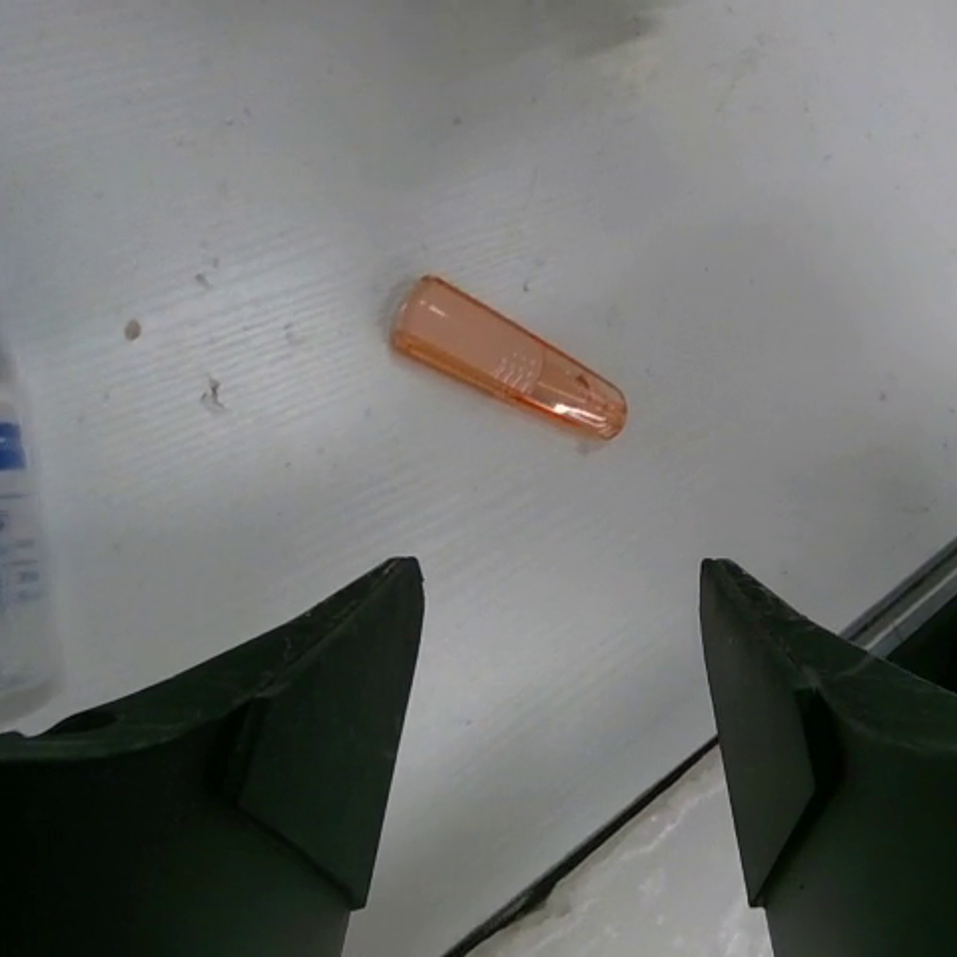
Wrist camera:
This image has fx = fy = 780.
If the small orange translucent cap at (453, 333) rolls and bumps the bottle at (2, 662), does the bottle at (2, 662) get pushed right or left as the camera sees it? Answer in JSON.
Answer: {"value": "left"}
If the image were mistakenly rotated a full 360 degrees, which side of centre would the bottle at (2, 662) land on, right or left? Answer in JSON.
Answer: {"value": "left"}
